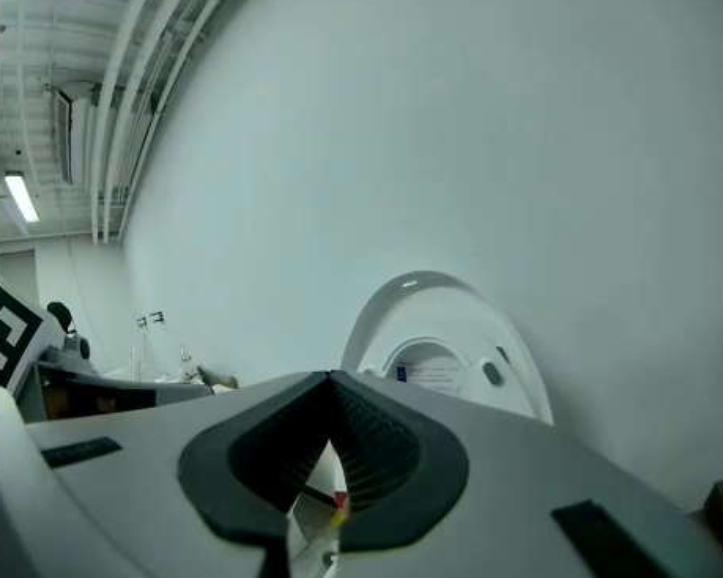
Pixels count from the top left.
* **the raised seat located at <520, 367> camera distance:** 37.7cm.
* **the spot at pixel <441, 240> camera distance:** 48.6cm.
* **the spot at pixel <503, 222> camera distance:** 41.9cm.
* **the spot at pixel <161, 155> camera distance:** 125.1cm.
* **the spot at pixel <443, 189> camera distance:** 46.1cm.
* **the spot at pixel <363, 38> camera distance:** 43.5cm.
